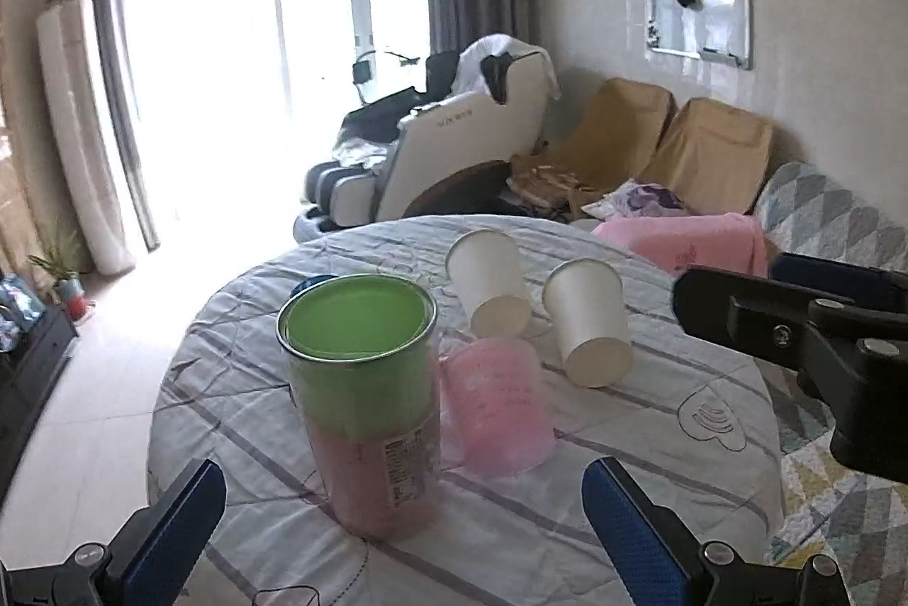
Q1. Test: the tall green-lidded canister width greater than 26 millimeters?
a. No b. Yes
A1. b

